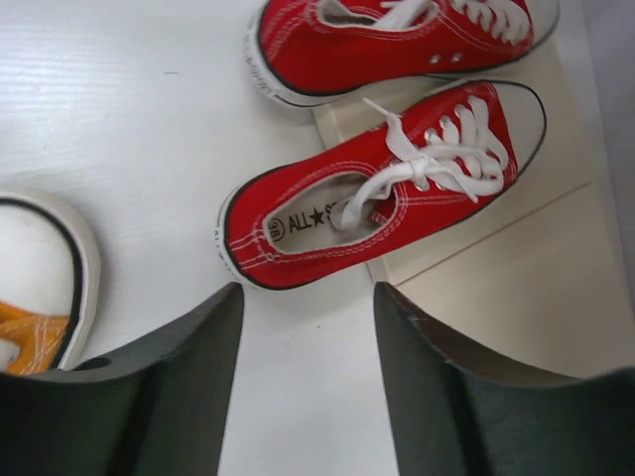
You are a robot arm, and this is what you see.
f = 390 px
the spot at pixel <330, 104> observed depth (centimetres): 25
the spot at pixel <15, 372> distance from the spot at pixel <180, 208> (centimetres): 12
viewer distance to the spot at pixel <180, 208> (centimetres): 24
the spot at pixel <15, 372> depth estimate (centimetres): 17
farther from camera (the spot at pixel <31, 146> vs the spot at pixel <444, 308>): spot at pixel <444, 308>
